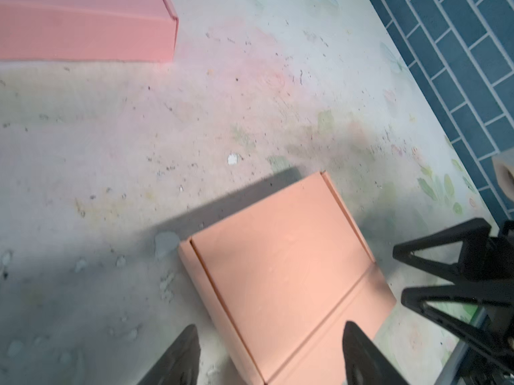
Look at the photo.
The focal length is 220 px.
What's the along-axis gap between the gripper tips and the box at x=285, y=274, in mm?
Only counting the approach direction, the box at x=285, y=274 is forward of the fingertip plane by 72 millimetres.
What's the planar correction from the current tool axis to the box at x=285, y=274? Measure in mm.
Aligning the claw with the box at x=285, y=274 in gripper coordinates takes 14 millimetres right and 37 millimetres down.
